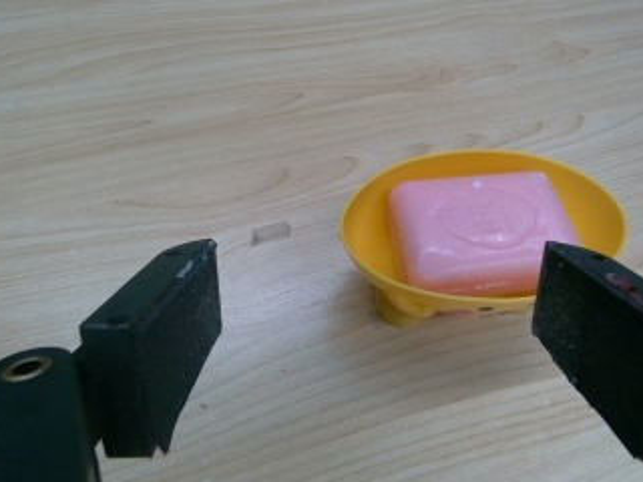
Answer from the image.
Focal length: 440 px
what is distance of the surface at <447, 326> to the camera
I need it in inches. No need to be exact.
Maybe 9 in.
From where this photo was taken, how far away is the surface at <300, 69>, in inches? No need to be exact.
Approximately 12 in.
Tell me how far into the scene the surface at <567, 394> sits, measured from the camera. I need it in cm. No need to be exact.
Roughly 20 cm.
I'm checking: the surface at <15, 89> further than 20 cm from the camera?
yes
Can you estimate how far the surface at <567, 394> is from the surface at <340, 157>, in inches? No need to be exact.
Approximately 7 in.
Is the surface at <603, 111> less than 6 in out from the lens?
no
